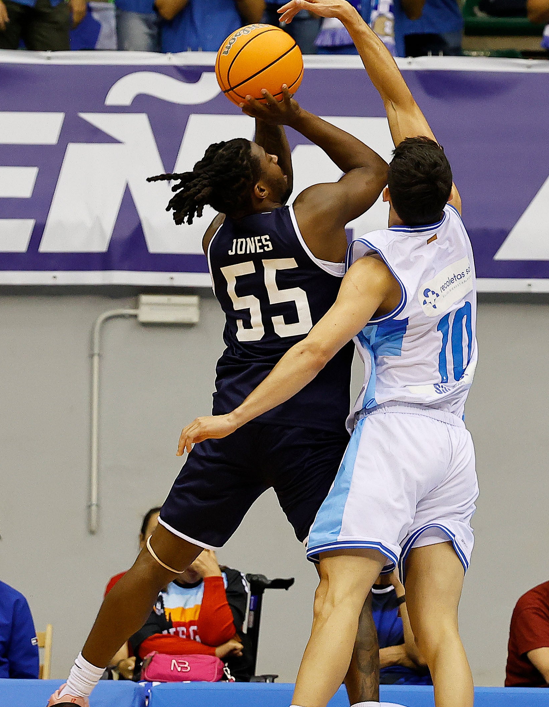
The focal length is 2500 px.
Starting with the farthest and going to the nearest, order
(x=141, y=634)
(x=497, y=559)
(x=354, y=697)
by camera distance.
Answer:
(x=497, y=559) → (x=141, y=634) → (x=354, y=697)

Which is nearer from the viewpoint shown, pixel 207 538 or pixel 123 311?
pixel 207 538

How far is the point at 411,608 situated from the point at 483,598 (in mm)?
7872

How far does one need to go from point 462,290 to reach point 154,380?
826cm

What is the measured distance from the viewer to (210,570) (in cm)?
1359

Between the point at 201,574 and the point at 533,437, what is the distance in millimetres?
3784

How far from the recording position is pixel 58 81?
16800 mm

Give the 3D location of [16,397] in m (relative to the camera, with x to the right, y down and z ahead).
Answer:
(-1.73, 0.30, 16.76)

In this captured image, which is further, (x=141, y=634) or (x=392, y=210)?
(x=141, y=634)

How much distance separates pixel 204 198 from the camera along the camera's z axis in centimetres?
863

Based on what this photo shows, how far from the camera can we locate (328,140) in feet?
28.9

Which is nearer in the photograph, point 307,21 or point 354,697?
point 354,697

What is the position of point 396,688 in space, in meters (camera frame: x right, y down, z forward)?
(0.56, 1.53, 11.35)

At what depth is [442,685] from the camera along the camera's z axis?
26.5 ft

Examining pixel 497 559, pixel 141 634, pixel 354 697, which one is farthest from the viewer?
pixel 497 559

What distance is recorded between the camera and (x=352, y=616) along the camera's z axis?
8.03 metres

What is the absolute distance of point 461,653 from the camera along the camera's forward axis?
8168mm

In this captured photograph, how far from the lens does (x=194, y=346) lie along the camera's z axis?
659 inches

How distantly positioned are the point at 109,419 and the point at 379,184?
26.3 ft

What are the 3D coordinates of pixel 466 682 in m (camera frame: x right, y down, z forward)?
(0.62, 1.07, 8.10)

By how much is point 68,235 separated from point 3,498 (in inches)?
70.6

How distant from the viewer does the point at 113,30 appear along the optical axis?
19828 mm

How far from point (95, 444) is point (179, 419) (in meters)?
0.58
